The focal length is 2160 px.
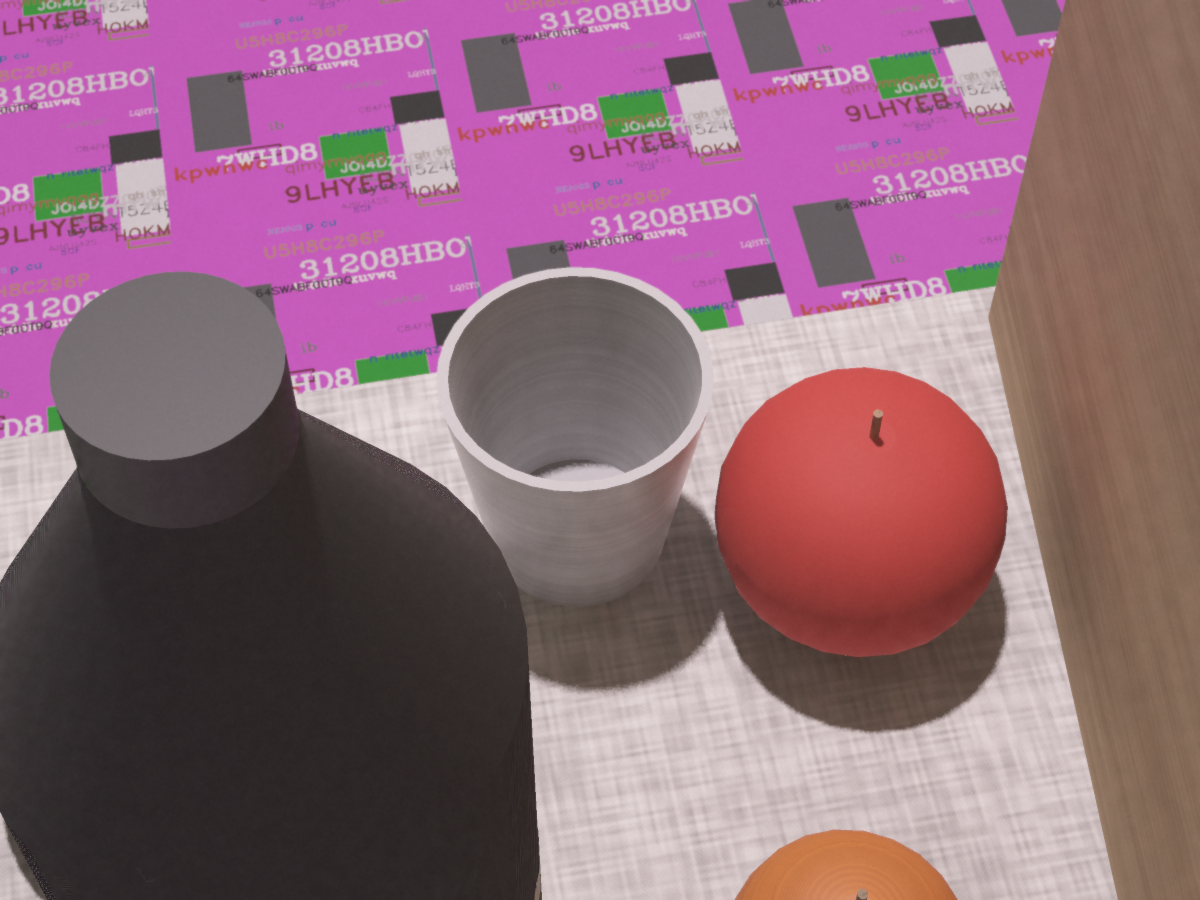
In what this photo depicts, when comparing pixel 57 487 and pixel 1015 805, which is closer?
pixel 1015 805

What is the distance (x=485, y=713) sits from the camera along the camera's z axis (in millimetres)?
328

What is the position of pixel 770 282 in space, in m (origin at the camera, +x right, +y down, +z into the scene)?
(0.115, -0.113, 1.465)

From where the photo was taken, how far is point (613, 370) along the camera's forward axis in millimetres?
608

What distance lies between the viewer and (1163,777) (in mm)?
518

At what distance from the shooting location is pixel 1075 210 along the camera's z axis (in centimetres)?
56.5

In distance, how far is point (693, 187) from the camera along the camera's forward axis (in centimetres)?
151.2

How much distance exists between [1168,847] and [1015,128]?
108.8cm

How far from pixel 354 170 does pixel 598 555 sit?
979 millimetres

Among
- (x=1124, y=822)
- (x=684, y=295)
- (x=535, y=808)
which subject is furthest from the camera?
(x=684, y=295)

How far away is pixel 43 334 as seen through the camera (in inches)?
56.67

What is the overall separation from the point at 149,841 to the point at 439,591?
55 mm

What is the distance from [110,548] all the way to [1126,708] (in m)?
0.327

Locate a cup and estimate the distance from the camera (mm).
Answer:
(576, 416), 625 mm

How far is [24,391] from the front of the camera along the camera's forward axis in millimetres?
1413

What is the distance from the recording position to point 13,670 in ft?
1.044

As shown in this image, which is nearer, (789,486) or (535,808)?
(535,808)

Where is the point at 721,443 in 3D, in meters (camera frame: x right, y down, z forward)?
(0.036, -0.002, 0.646)
